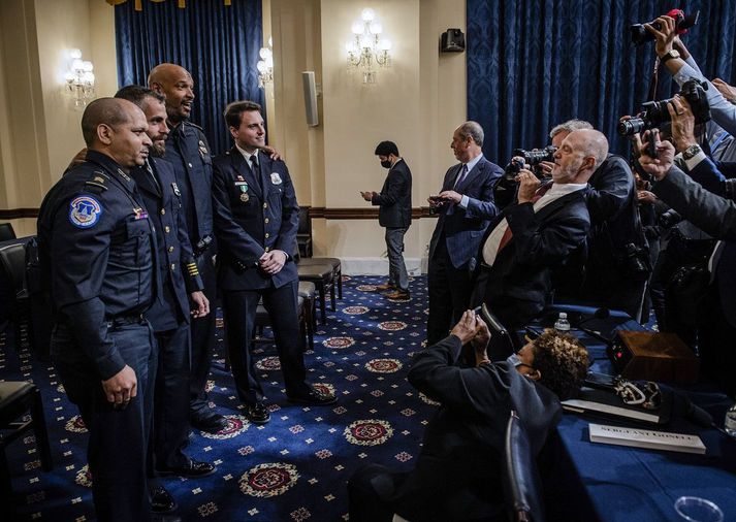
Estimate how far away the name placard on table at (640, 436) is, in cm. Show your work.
Edges: (588, 432), (704, 446)
Real size ≈ 29.0 cm
Apparent size = sqrt((704 - 588)^2 + (446 - 432)^2) = 117 px
Focal length ≈ 540 px
Distance = focal length * real size / apparent size = 540 * 29.0 / 117 = 133.8 cm
